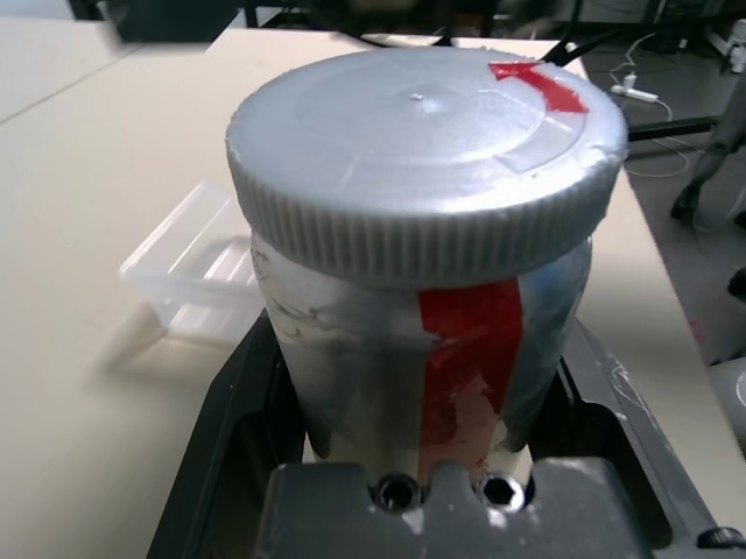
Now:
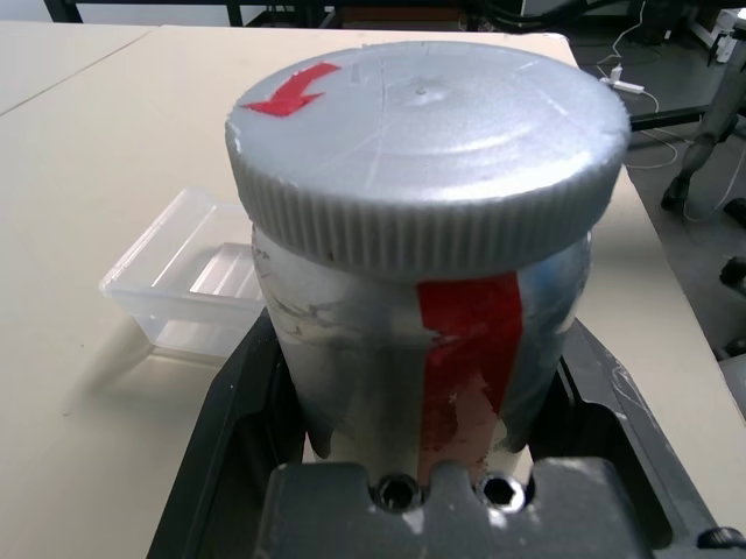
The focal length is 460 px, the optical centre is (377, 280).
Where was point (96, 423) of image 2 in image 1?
[112, 399]
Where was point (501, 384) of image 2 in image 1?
on the gripper
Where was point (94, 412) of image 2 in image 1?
[111, 390]
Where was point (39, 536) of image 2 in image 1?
[59, 499]
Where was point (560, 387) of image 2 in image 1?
on the gripper
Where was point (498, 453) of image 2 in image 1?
on the gripper
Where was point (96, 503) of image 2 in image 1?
[111, 472]
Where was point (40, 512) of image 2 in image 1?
[60, 479]
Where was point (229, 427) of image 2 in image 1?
on the gripper
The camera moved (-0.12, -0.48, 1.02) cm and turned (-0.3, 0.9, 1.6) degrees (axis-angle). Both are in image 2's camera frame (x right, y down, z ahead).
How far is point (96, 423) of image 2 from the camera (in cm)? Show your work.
Match in image 1: (112, 399)
Lens distortion: small
Corrected for the turn = (112, 399) rotated by (0.3, -0.9, -1.6) degrees = (106, 405)
Shift in y = 405 - 423 = -18 px
Pixels from centre = 405 - 280 = 125 px
Depth = (focal length * move down - pixels from centre * move ahead) / shift = (460 * (-0.48) - 125 * 1.02) / (-18) = (-220.8 - 127.5) / (-18) = -348.3 / (-18) = 19.4 cm
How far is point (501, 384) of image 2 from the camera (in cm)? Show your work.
Match in image 1: it moves with the camera, so can't triangulate
Depth by eye ≈ 7.0 cm
